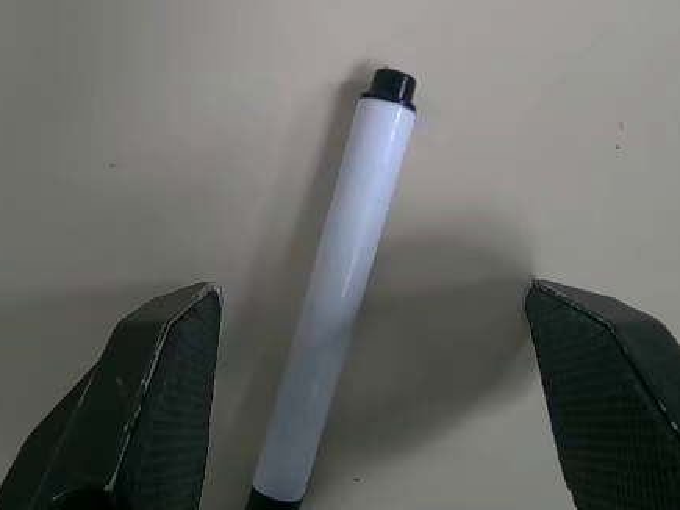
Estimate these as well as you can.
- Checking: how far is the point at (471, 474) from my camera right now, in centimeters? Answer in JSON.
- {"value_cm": 10.7}
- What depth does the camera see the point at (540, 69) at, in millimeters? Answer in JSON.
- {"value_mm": 105}
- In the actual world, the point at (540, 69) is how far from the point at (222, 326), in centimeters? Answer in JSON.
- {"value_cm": 7.0}
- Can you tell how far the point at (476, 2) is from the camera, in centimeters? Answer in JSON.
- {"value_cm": 10.5}
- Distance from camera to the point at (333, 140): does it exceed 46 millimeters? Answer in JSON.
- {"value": true}
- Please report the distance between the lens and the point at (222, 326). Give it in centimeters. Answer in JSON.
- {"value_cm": 10.8}
